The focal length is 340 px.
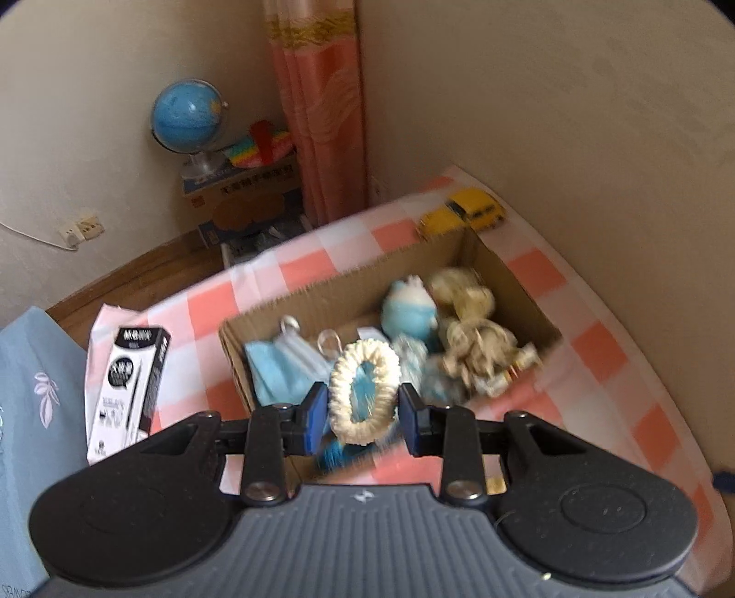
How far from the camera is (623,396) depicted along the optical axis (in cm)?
25.1

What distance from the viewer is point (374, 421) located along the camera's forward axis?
13.8 centimetres

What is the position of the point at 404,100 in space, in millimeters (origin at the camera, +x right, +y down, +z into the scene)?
(72, -368, 526)

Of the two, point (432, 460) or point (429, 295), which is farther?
point (429, 295)

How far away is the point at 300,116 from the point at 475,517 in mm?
758

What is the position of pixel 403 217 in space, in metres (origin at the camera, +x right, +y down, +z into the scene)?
(0.047, -0.109, 0.402)

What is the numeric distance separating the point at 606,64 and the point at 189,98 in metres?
0.843

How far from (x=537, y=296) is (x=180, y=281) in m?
1.125

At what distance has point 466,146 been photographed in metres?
0.442

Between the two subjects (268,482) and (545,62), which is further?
(545,62)

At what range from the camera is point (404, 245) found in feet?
1.229

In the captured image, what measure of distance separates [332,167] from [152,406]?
2.088 ft

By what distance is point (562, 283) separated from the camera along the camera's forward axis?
0.331 m

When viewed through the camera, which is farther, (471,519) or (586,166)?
(586,166)

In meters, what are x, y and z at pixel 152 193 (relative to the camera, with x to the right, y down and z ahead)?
(-0.697, -0.376, 0.932)

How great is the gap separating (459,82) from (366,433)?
45.9 centimetres

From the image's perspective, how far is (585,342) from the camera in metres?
0.288

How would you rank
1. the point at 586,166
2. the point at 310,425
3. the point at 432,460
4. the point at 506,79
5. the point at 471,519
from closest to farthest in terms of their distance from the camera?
the point at 471,519 → the point at 310,425 → the point at 432,460 → the point at 586,166 → the point at 506,79

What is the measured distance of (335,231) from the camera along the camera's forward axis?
393 mm

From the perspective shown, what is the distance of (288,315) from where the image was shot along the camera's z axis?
0.266 m

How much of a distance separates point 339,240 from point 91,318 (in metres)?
1.213

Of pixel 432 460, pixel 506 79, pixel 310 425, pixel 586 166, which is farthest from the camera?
pixel 506 79

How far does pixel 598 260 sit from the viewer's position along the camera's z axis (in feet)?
1.011
